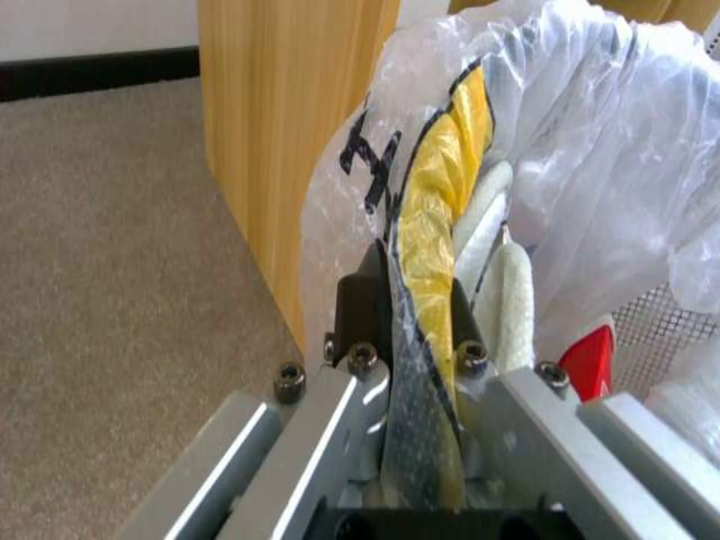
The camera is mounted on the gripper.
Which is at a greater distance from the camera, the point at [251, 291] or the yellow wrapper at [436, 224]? the point at [251, 291]
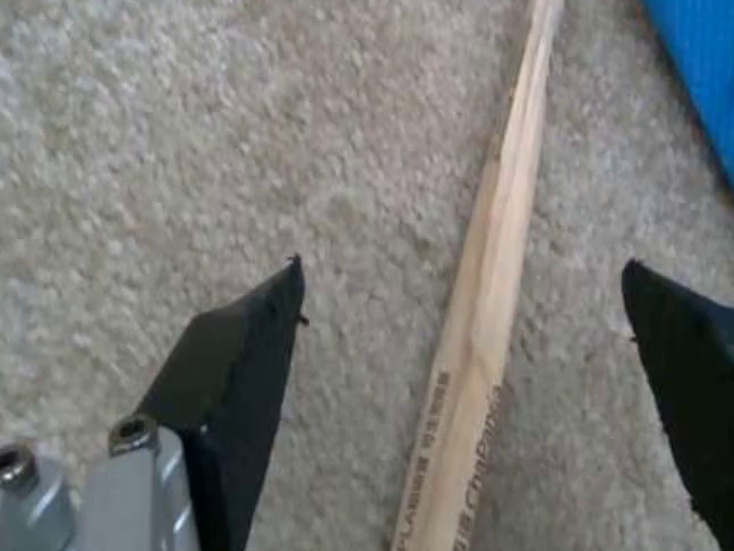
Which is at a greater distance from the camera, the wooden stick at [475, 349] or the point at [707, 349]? the wooden stick at [475, 349]
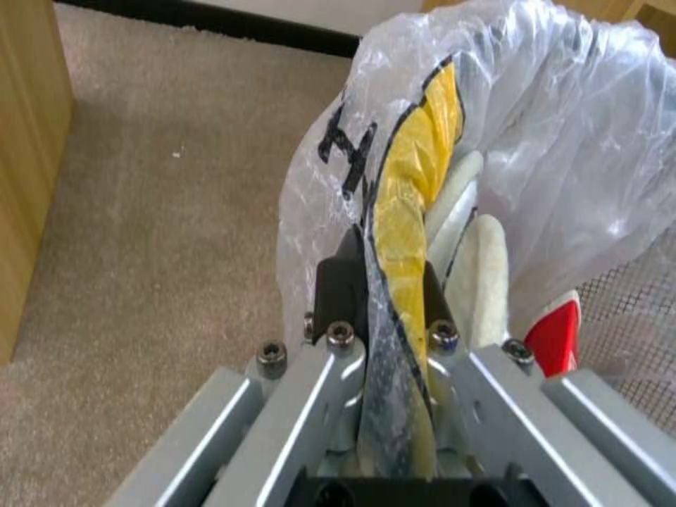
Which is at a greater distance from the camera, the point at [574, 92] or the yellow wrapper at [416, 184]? the point at [574, 92]
